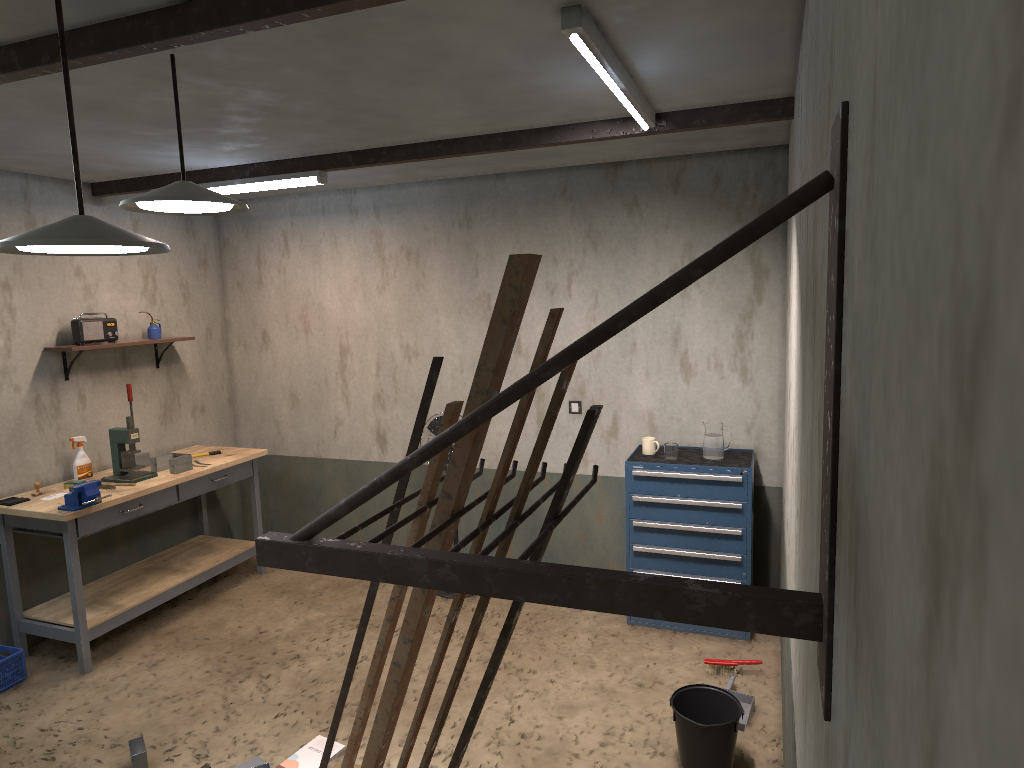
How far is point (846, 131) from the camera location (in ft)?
2.427

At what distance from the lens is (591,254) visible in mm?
4251

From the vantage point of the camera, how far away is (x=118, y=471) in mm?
4112

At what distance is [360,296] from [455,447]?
380.8 cm

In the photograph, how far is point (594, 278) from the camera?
13.990 feet

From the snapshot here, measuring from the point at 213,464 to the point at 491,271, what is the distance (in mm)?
2195

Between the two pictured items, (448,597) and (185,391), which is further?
(185,391)

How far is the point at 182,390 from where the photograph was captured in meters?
4.951

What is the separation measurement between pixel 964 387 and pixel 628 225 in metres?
4.019

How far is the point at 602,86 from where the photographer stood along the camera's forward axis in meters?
2.610

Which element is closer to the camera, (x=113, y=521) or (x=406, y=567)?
(x=406, y=567)

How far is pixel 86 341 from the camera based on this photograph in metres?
4.082

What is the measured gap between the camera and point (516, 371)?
14.862ft

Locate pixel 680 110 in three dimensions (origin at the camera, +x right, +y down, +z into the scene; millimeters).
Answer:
(736, -1194, 2992)

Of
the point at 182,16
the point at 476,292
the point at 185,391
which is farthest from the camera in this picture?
the point at 185,391

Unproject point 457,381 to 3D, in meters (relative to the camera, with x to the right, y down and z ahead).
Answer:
(-0.373, -0.017, 4.693)

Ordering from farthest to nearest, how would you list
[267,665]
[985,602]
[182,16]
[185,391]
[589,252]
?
[185,391] > [589,252] > [267,665] > [182,16] > [985,602]

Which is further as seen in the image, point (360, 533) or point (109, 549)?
point (360, 533)

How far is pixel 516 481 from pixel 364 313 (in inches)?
63.23

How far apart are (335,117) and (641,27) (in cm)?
144.6

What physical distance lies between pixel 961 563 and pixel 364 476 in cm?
498.3

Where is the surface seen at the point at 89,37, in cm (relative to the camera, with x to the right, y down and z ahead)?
(-116.7, -95.7, 189.2)

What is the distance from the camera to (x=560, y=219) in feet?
14.077
